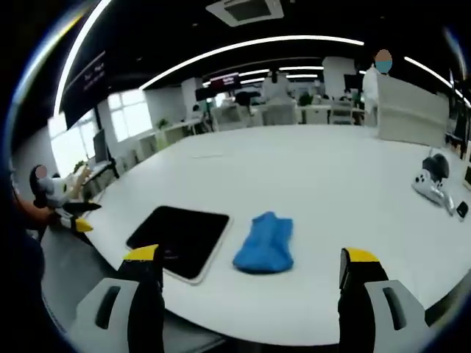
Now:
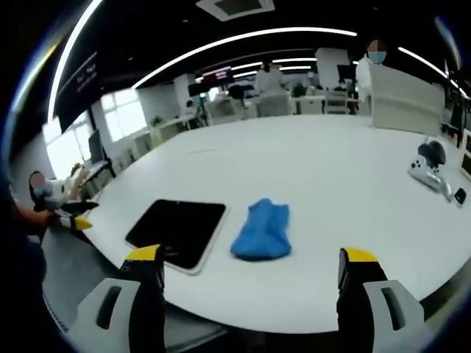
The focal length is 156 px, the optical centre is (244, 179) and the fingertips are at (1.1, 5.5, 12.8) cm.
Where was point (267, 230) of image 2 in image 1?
[270, 244]
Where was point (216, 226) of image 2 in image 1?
[219, 236]
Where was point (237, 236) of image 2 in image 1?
[240, 248]
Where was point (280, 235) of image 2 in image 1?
[283, 249]
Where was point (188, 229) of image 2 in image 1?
[191, 238]
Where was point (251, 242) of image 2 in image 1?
[254, 255]
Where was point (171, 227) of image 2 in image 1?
[173, 235]
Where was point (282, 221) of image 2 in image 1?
[285, 235]
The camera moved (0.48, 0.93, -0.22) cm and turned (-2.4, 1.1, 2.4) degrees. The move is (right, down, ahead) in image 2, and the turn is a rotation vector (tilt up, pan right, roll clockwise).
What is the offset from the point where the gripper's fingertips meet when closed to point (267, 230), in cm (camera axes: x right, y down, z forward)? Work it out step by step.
In image 1: (270, 244)
Lens distortion: small
Corrected for the turn = (270, 244) rotated by (2.4, -1.1, -2.4) degrees = (269, 235)
Shift in y = 235 - 230 = 5 px, too small to triangulate
Depth by eye: about 21.8 cm
Right of the camera: about 3.3 cm
Down from the camera: about 7.5 cm
Offset = (right, down, depth) - fingertips = (3.3, 7.5, 21.8) - (1.1, 5.5, 12.8) = (2.2, 2.0, 9.0) cm
Is that point where the fingertips would close? no
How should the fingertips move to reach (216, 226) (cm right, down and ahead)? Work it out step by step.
In image 1: (219, 236)
Lens distortion: small
Corrected for the turn = (219, 236) rotated by (2.4, -1.1, -2.4) degrees = (219, 230)
Shift in y = 230 - 226 = 4 px, too small to triangulate
Depth by eye: about 27.4 cm
Right of the camera: about -5.1 cm
Down from the camera: about 8.5 cm
Offset = (right, down, depth) - fingertips = (-5.1, 8.5, 27.4) - (1.1, 5.5, 12.8) = (-6.2, 3.0, 14.6) cm
Is that point where the fingertips would close? no
